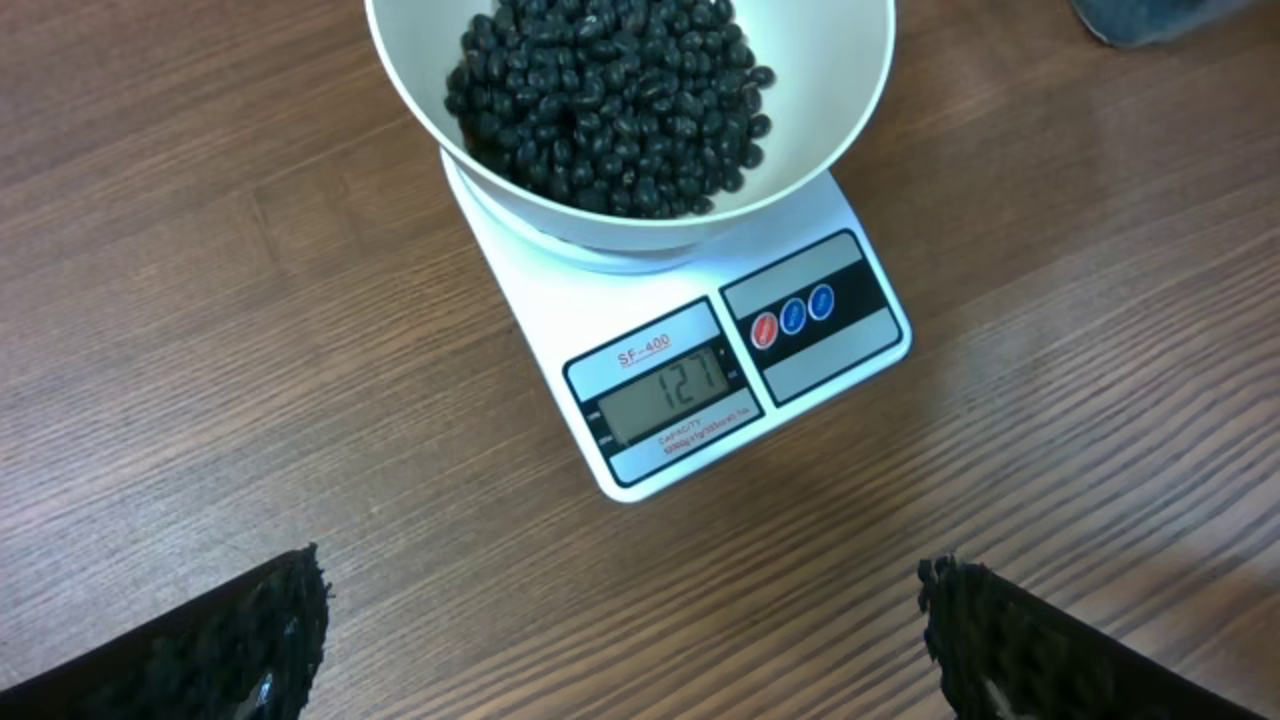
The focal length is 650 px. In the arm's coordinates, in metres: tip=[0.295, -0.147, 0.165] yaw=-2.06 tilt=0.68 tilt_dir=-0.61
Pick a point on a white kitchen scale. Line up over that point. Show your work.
White kitchen scale: at (701, 341)
Going straight down, the gripper lands at: (600, 535)
Error right in the image ≈ 0.040 m
Error up in the image ≈ 0.079 m
Image right, in the arm's axes = (cos(yaw), sin(yaw)) = (cos(-2.06), sin(-2.06)) = (-0.470, -0.883)
Image up, in the arm's axes = (-sin(yaw), cos(yaw)) = (0.883, -0.470)
Move = error right × image right + error up × image up = 0.040 × (-0.470, -0.883) + 0.079 × (0.883, -0.470) = (0.051, -0.072) m
Target = tip + move = (0.295, -0.147) + (0.051, -0.072) = (0.346, -0.219) m
Distance to move = √(0.051² + (-0.072)²) = 0.088 m
Lined up before moving (within 0.02 m)? 0.088 ≥ 0.02, so no
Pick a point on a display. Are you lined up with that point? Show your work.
Display: at (687, 383)
Going straight down, the gripper lands at: (600, 535)
Error right in the image ≈ 0.034 m
Error up in the image ≈ 0.061 m
Image right, in the arm's axes = (cos(yaw), sin(yaw)) = (cos(-2.06), sin(-2.06)) = (-0.470, -0.883)
Image up, in the arm's axes = (-sin(yaw), cos(yaw)) = (0.883, -0.470)
Move = error right × image right + error up × image up = 0.034 × (-0.470, -0.883) + 0.061 × (0.883, -0.470) = (0.038, -0.059) m
Target = tip + move = (0.295, -0.147) + (0.038, -0.059) = (0.333, -0.206) m
Distance to move = √(0.038² + (-0.059)²) = 0.070 m
Lined up (within 0.02 m)? 0.070 ≥ 0.02, so no
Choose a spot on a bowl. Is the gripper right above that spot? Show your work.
Bowl: at (821, 39)
Going straight down, the gripper lands at: (600, 535)
Error right in the image ≈ 0.079 m
Error up in the image ≈ 0.186 m
Image right, in the arm's axes = (cos(yaw), sin(yaw)) = (cos(-2.06), sin(-2.06)) = (-0.470, -0.883)
Image up, in the arm's axes = (-sin(yaw), cos(yaw)) = (0.883, -0.470)
Move = error right × image right + error up × image up = 0.079 × (-0.470, -0.883) + 0.186 × (0.883, -0.470) = (0.127, -0.157) m
Target = tip + move = (0.295, -0.147) + (0.127, -0.157) = (0.422, -0.304) m
Distance to move = √(0.127² + (-0.157)²) = 0.202 m
Lined up (within 0.02 m)? 0.202 ≥ 0.02, so no
